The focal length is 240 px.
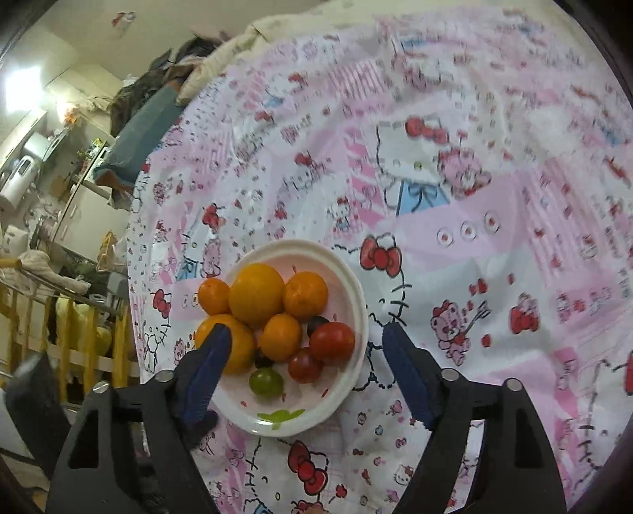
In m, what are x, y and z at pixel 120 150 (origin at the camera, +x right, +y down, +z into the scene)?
(-0.430, -0.260, 0.395)

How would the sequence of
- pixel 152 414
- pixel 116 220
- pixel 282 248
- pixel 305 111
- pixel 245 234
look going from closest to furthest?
1. pixel 152 414
2. pixel 282 248
3. pixel 245 234
4. pixel 305 111
5. pixel 116 220

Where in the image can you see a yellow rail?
[65,349]

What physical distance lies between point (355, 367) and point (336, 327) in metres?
0.034

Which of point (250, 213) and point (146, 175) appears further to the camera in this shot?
point (146, 175)

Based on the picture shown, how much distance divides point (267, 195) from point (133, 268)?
356mm

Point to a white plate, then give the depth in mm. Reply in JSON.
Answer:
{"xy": [334, 400], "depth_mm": 165}

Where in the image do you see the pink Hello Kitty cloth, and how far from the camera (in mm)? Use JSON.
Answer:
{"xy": [475, 237], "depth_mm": 161}

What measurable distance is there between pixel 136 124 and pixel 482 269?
0.748m

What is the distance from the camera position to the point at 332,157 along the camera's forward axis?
0.922ft

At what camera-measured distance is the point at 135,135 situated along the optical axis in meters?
0.436

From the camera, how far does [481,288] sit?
150mm

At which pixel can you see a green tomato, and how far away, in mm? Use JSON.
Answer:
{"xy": [266, 382], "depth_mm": 203}

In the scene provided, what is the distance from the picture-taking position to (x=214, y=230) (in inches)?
13.39

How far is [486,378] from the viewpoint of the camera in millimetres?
132

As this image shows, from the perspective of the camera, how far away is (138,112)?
472 millimetres

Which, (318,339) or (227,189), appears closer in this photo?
(318,339)

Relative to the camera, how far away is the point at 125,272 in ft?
5.449

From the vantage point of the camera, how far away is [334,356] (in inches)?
6.88

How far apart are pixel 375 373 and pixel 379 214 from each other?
14.1cm

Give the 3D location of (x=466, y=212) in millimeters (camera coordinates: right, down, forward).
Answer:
(135, -43, 172)
